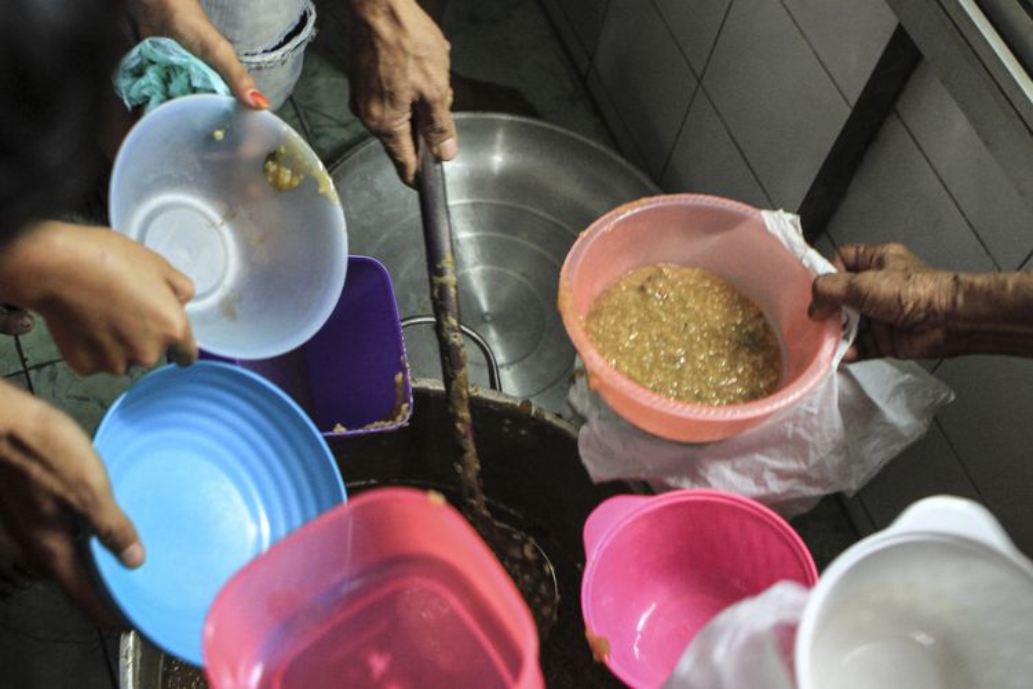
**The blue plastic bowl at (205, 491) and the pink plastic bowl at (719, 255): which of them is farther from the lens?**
the pink plastic bowl

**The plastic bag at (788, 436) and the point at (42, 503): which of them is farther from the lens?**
the plastic bag at (788, 436)

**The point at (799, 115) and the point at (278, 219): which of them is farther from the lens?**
the point at (799, 115)

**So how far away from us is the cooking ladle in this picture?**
1092 mm

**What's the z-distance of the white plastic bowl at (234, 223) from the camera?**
1038 mm

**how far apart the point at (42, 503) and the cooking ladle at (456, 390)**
332 mm

